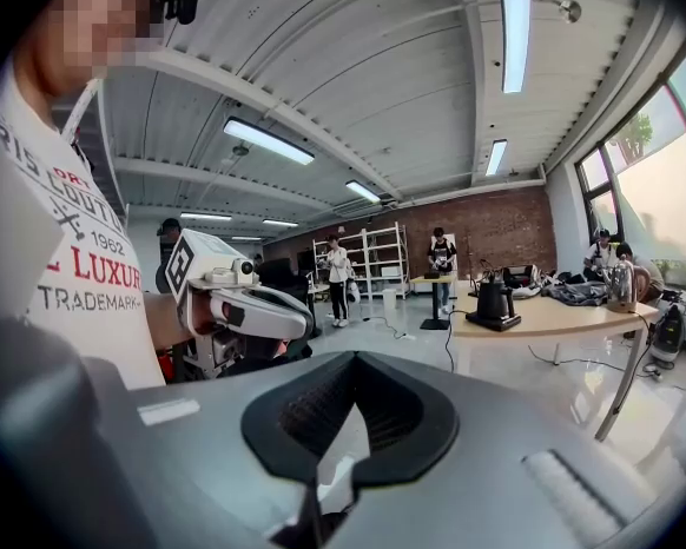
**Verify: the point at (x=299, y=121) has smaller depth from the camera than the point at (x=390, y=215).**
Yes.

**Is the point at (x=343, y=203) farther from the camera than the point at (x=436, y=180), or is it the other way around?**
The point at (x=343, y=203).

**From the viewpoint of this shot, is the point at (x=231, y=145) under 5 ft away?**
No.

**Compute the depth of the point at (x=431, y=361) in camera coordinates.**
5.2 ft.

